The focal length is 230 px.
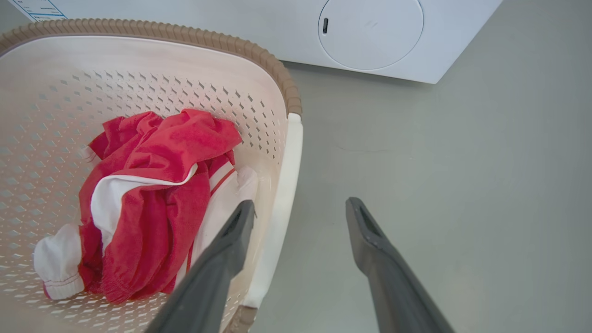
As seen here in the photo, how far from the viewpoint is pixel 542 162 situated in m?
0.26

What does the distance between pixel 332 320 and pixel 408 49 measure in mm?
291

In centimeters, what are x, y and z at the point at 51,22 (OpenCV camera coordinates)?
(-19.9, -11.9, 16.8)

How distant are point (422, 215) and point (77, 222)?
0.40 meters

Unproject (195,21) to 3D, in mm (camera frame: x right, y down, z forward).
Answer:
(-120, -175, 265)

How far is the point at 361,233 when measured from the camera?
3.17 inches

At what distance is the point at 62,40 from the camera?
0.18 m

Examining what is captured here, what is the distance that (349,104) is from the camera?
29.5cm

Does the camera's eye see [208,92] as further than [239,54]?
Yes

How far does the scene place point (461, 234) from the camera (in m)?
0.24

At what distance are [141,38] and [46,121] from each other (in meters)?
0.15

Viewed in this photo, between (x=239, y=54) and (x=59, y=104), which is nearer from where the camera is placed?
(x=239, y=54)

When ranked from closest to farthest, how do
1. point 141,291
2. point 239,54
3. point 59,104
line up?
point 239,54
point 141,291
point 59,104

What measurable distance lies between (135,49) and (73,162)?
168 millimetres

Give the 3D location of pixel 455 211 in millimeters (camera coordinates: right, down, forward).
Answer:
(179, 48, 252)

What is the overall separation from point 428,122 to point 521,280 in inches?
7.74

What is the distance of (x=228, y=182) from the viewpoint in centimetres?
23.0

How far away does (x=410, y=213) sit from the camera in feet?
0.84

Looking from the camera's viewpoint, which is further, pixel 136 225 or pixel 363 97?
pixel 363 97

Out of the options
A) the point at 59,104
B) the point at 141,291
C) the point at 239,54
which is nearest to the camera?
the point at 239,54

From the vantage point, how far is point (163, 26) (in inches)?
6.36

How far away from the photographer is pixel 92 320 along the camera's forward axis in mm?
159

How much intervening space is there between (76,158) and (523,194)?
1.704 feet
